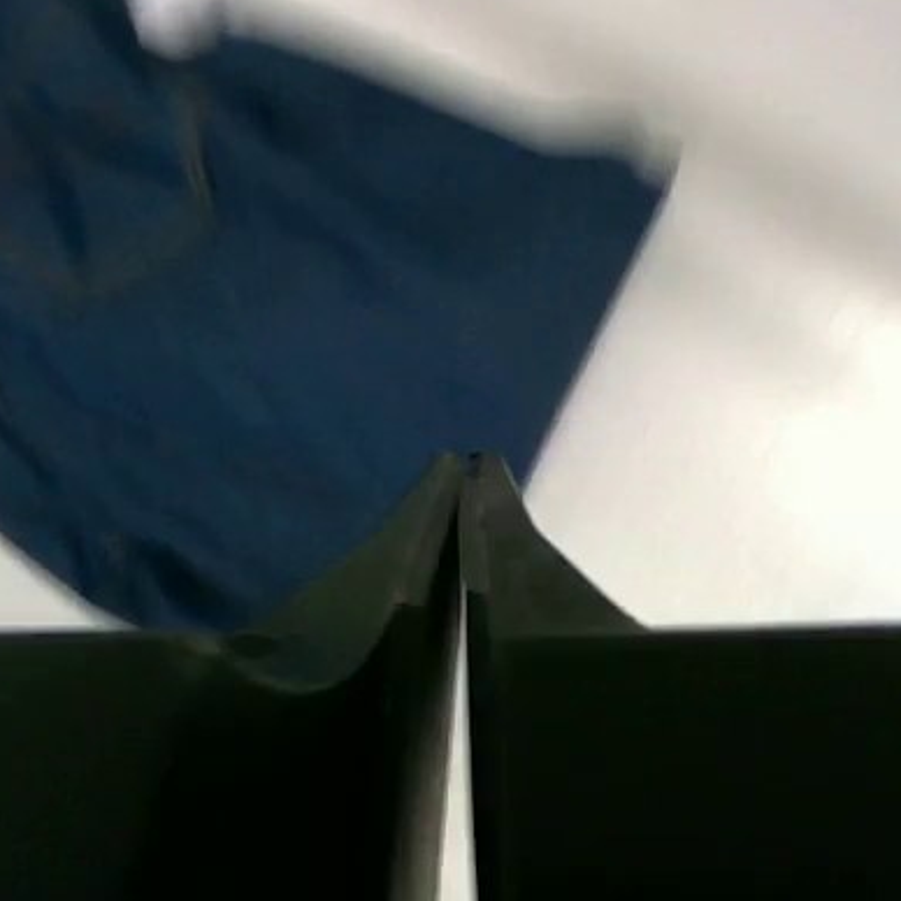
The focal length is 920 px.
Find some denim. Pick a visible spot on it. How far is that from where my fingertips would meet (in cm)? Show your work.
Where the fingertips would meet: pixel (467, 471), depth ≈ 14.9 cm
Denim: pixel (177, 310), depth ≈ 41.2 cm
Ahead = object depth - fingertip depth = 41.2 - 14.9 = 26.3 cm
Right of the fingertips ≈ -13.9 cm
Down from the fingertips ≈ -3.8 cm
Total distance = sqrt(ahead^2 + right^2 + down^2) = sqrt(26.3^2 + (-13.9)^2 + (-3.8)^2) = 30.0 cm
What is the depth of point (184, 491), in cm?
38.2
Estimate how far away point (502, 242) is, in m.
0.384
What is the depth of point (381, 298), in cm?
39.0
